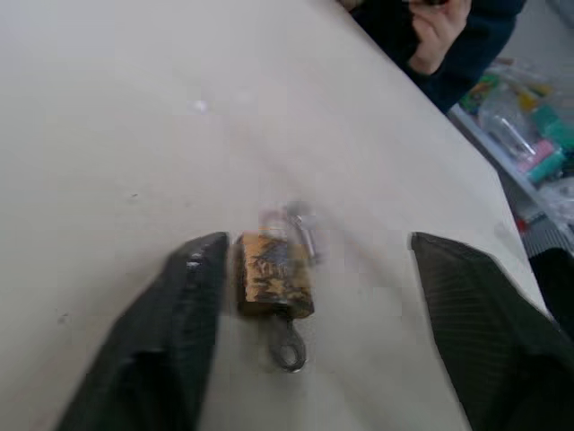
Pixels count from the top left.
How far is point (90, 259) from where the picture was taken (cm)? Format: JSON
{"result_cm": 8.2}
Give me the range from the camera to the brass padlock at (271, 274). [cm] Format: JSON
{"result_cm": 10.4}
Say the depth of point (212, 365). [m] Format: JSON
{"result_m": 0.082}
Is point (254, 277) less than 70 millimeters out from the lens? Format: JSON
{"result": false}
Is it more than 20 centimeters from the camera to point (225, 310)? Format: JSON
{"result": false}
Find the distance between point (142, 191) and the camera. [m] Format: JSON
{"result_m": 0.104}
